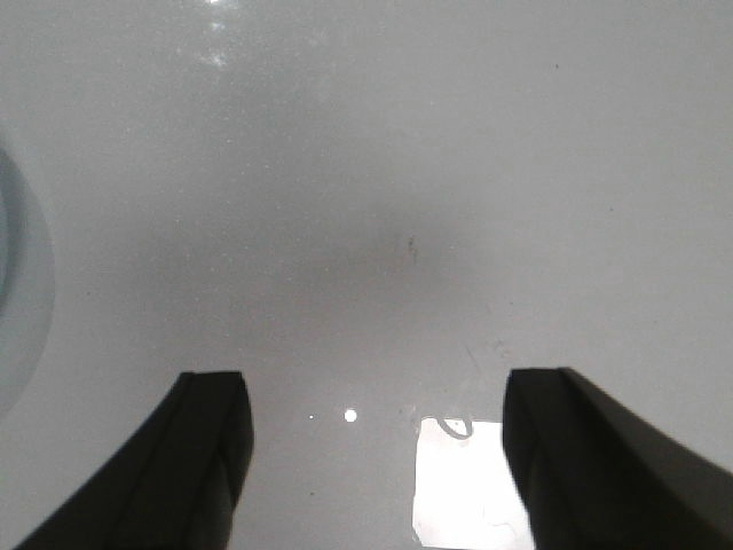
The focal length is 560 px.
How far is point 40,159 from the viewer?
265 mm

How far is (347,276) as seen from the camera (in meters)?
0.260

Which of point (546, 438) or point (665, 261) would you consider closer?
point (546, 438)

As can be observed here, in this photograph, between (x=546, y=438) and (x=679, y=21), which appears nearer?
(x=546, y=438)

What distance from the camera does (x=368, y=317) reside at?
259 millimetres

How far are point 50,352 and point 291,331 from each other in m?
0.110

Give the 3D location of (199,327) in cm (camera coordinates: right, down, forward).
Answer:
(-7.5, 3.0, 26.0)

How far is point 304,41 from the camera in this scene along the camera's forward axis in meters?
0.267

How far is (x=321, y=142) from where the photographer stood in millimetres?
264

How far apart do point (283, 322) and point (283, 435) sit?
0.051 meters

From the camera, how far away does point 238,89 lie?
0.266 m

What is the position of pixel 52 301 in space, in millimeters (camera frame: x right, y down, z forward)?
(-143, 18, 261)

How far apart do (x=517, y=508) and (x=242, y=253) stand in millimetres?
168

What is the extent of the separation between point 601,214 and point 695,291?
0.054 metres

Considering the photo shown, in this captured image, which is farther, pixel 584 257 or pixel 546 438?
pixel 584 257

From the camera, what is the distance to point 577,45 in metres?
0.266

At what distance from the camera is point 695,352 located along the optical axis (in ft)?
0.842

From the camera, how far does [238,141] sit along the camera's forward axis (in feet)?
0.868

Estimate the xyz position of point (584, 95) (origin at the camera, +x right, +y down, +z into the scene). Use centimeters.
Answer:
(10.3, -7.7, 26.4)

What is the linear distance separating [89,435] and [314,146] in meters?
0.167

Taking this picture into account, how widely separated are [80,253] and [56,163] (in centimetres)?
4.4
